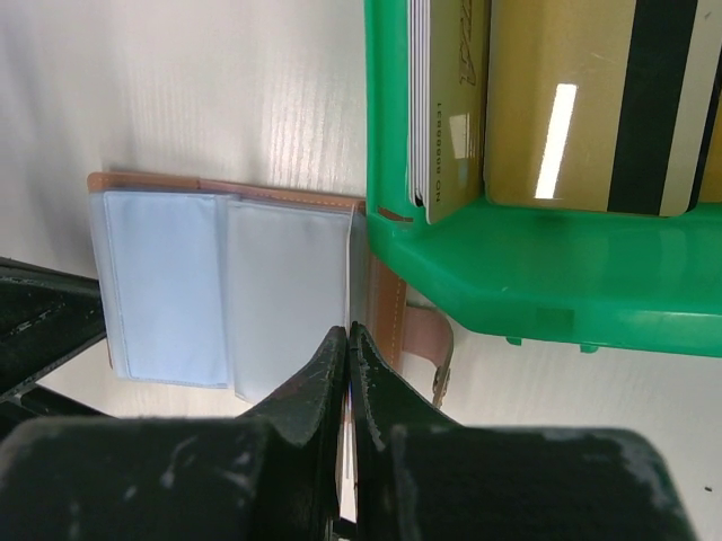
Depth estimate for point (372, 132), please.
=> Looks like 0.133 m.
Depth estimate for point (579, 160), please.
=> Looks like 0.127 m.
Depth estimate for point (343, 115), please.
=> Looks like 0.166 m.
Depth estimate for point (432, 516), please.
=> Looks like 0.030 m.
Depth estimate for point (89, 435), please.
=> Looks like 0.033 m.
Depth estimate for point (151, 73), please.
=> Looks like 0.191 m.
